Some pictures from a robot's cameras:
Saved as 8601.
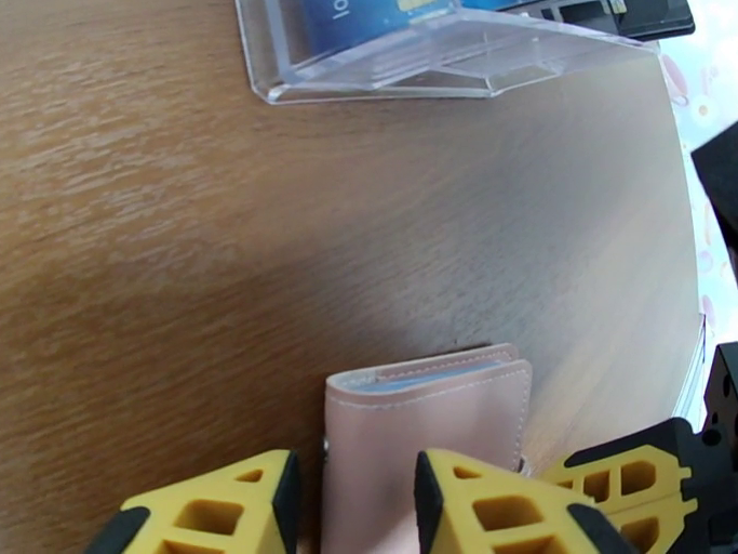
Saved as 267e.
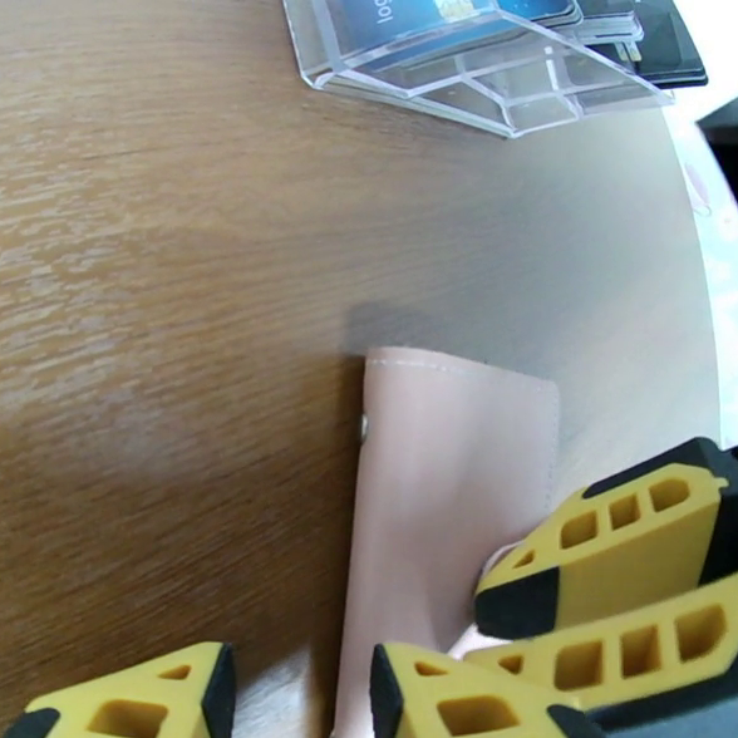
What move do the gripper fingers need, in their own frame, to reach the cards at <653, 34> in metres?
0.107 right, then 0.137 up, then 0.087 forward
